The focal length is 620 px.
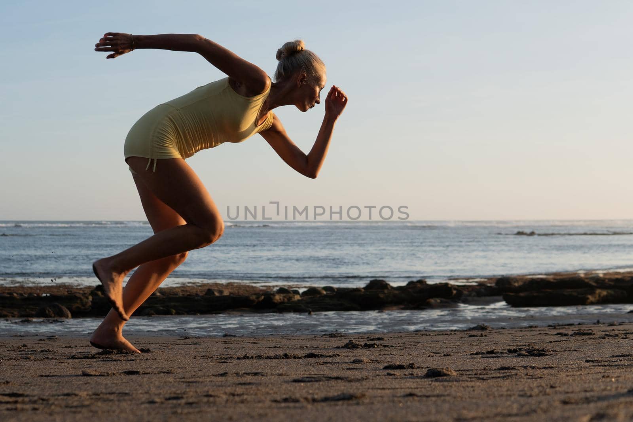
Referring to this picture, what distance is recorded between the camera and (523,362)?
329 cm

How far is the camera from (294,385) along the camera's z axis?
248cm

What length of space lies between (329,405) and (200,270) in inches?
639

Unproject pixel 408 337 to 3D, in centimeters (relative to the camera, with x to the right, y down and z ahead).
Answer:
(88, 121, 592)

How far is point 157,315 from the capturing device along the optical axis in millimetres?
8344

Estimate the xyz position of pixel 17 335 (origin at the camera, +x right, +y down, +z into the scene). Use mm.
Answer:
(-3069, 1278, 6312)

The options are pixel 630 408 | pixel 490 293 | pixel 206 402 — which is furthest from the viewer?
pixel 490 293

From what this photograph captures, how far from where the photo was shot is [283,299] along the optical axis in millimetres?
9570

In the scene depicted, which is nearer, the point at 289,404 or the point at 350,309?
the point at 289,404

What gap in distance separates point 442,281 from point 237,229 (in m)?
42.6

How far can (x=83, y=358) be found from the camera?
11.8ft

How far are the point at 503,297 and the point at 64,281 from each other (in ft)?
32.3

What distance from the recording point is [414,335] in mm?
6109

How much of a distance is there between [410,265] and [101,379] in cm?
1799

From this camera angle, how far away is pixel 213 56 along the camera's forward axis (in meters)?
2.99

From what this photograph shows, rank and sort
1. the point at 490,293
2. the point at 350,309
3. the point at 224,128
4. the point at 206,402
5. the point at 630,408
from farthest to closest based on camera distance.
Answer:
the point at 490,293 → the point at 350,309 → the point at 224,128 → the point at 206,402 → the point at 630,408

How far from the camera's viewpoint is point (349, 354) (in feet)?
13.1

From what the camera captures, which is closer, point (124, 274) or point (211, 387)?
point (211, 387)

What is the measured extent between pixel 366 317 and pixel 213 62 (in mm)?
5975

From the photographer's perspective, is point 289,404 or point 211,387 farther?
point 211,387

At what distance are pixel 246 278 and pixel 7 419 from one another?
1456cm

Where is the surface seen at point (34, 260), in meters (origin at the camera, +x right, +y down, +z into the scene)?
(-9.32, 1.65, 20.33)

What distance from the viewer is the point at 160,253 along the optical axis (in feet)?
10.3
